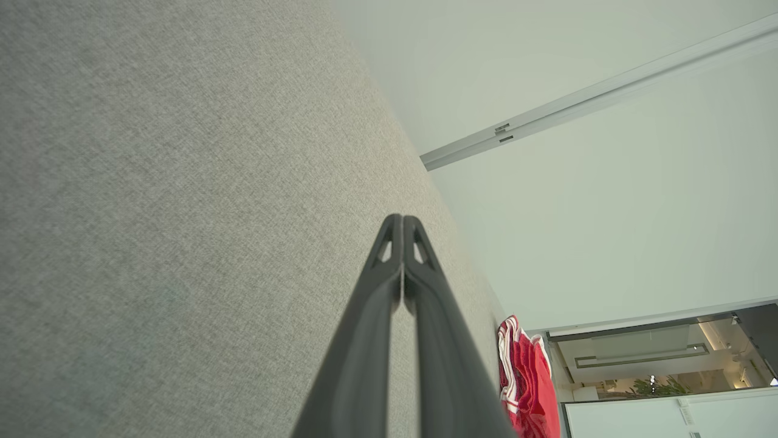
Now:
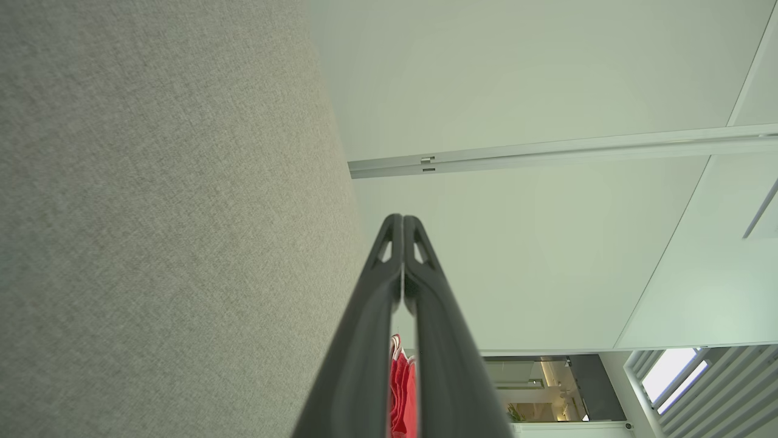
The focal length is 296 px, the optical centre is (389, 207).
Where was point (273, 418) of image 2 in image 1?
[402, 408]
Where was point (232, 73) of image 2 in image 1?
[291, 103]
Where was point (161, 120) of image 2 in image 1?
[244, 160]
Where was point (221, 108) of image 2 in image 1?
[289, 136]
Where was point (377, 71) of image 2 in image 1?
[426, 56]
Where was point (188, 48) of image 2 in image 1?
[249, 93]
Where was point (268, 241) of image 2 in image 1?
[359, 244]
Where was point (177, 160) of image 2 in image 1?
[265, 189]
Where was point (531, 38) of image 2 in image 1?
out of view
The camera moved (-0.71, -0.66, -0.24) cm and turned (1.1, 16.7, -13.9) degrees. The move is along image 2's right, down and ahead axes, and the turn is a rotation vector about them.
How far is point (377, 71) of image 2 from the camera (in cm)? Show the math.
In image 1: (426, 56)
Lens distortion: small
Without the rotation = (426, 56) rotated by (-1.1, -16.7, 13.9) degrees = (374, 67)
Parallax in y = 67 - 71 = -4 px, too small to triangulate
Depth by eye: about 66.2 cm
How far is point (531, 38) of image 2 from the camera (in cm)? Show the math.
In image 1: out of view, so can't triangulate
Depth by eye: about 60.1 cm
